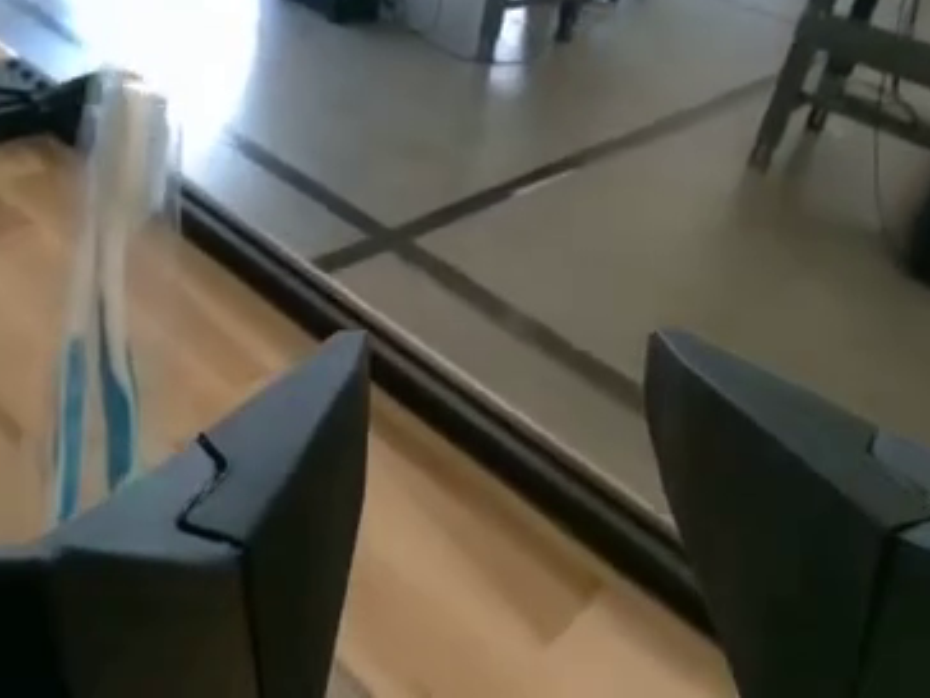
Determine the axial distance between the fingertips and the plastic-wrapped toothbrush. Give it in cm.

10.1 cm

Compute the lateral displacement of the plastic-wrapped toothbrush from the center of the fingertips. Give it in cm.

Left 8.9 cm

